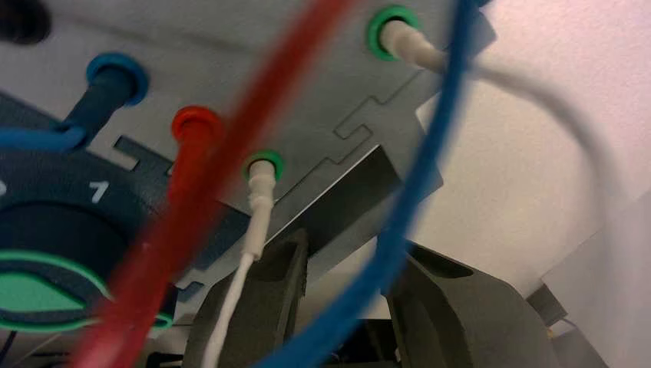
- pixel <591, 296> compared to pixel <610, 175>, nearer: pixel <610, 175>
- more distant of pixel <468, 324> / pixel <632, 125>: pixel <632, 125>
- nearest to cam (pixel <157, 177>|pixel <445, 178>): pixel <157, 177>
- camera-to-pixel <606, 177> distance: 28 centimeters
